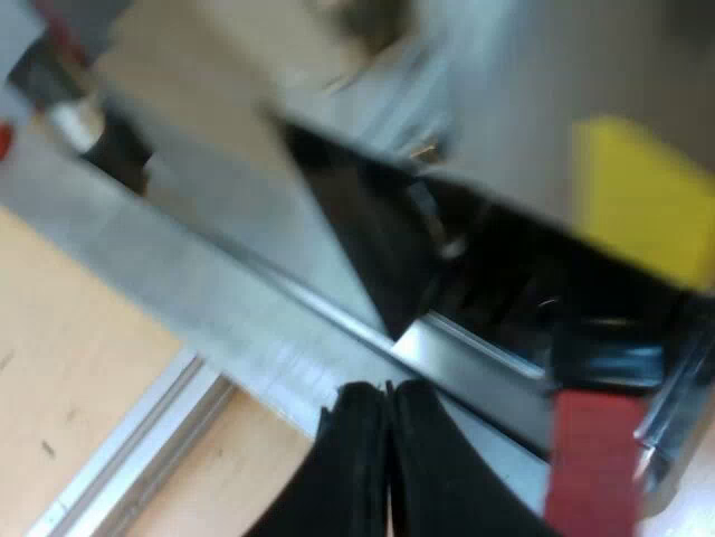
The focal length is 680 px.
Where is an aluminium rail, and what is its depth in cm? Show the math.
Pixel: (134, 459)
Edges: (106, 440), (160, 486)
Size in the image = sqrt((160 - 106)**2 + (486 - 440)**2) = 71 px
Real size ~ 3.6 cm
Distance from the camera = focal length * real size / size in the image = 680 * 3.6 / 71 = 34.5 cm
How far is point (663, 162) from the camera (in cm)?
11.4
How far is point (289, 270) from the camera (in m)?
0.339
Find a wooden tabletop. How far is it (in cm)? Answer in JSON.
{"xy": [67, 358], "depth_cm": 40.1}
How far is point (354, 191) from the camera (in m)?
0.236
